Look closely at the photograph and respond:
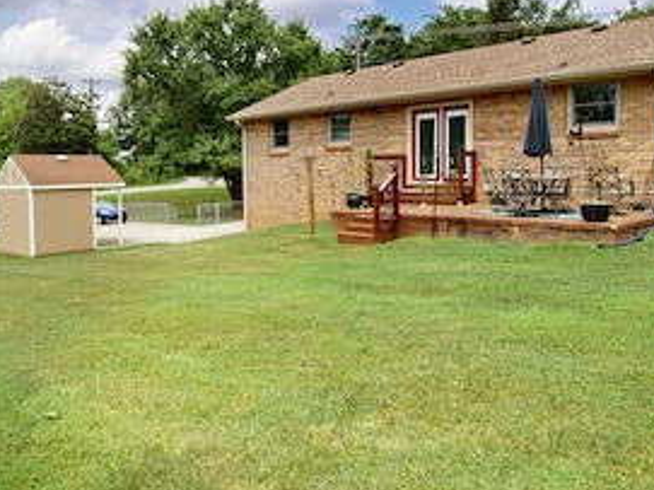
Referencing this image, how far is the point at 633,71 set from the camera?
35.7ft

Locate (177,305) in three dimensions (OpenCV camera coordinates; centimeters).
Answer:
(-179, 68, 676)

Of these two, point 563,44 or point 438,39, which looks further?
point 438,39

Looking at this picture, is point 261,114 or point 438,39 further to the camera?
point 438,39

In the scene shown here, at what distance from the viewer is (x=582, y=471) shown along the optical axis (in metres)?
3.00

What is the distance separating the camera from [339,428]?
11.5 feet

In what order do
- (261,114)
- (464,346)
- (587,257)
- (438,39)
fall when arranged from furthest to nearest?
(438,39) → (261,114) → (587,257) → (464,346)

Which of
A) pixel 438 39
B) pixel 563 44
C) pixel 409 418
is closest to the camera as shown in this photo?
pixel 409 418

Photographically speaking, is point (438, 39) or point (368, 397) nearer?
point (368, 397)

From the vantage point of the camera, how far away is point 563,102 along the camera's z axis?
12.0 m

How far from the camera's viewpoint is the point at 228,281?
26.9 ft

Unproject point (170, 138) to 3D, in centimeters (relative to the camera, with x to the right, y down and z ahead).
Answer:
(-761, -511, 2682)

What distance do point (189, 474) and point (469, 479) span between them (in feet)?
4.45

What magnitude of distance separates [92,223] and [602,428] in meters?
16.0

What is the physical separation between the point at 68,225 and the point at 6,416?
1362 centimetres

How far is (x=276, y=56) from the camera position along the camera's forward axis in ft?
90.2

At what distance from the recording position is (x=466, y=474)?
2997mm

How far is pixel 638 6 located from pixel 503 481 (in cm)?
3527

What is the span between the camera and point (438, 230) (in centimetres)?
1082

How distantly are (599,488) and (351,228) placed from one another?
871cm

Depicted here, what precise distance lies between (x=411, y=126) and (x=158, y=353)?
1040 cm

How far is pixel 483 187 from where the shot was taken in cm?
1282

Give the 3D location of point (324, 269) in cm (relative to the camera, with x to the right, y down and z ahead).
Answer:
(-10, 31, 865)
